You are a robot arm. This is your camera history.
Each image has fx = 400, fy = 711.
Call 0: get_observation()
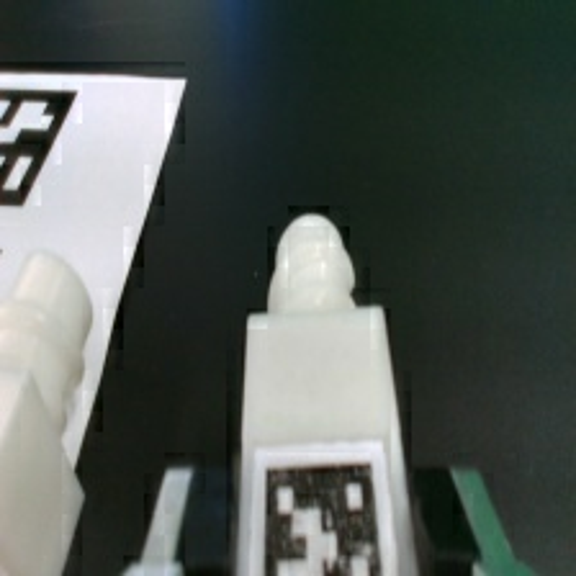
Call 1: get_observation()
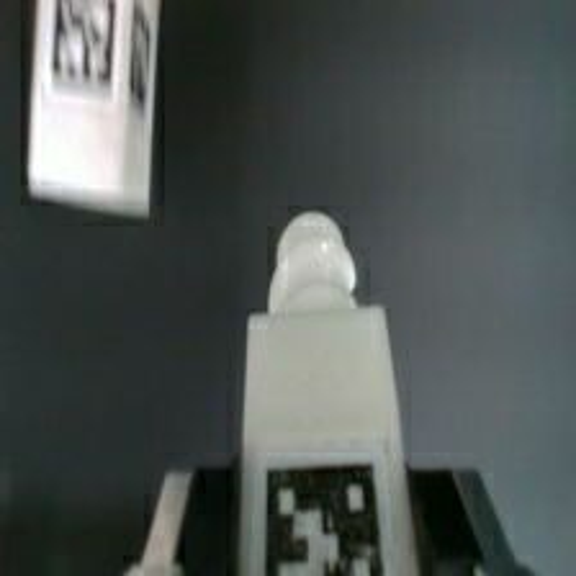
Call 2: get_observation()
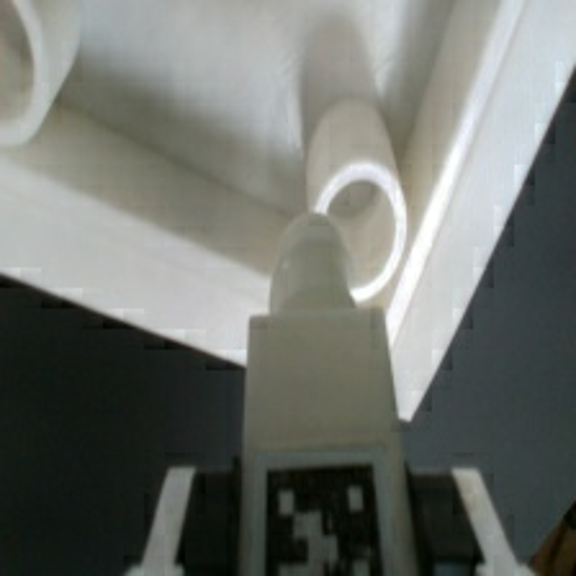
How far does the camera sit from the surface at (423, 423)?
8.4 in

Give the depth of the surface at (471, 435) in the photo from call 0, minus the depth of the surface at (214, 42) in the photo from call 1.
-2.1 in

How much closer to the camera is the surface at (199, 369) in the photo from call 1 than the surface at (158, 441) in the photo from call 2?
1.7 in

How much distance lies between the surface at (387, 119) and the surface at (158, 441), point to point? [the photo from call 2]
5.7 in

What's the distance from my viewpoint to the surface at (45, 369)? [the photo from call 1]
6.4 in

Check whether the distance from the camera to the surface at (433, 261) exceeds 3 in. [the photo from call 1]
yes

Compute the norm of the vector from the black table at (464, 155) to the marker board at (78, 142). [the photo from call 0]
6.4 in

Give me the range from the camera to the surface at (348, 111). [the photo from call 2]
5.6 in

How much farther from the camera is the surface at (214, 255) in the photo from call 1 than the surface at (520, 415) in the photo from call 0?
2.0 in

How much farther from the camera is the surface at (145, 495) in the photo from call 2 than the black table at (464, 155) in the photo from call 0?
2.3 in

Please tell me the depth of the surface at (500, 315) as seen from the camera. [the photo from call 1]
6.9 in

